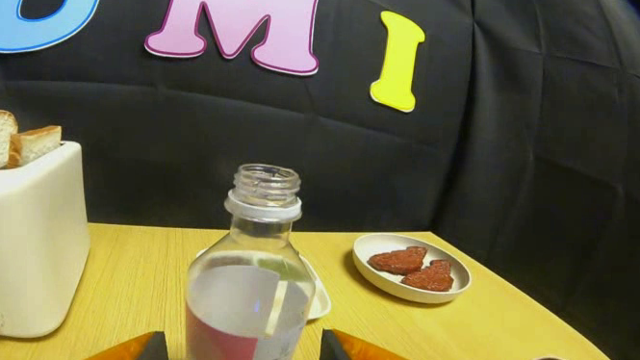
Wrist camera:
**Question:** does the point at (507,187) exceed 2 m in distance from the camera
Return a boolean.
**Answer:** false

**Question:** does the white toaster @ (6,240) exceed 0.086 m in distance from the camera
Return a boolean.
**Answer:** true

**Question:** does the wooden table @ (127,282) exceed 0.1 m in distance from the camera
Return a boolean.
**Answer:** true

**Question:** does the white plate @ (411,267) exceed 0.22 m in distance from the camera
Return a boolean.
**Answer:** true

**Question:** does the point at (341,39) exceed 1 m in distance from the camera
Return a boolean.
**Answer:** false

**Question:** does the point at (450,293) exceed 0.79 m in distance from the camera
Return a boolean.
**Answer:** false

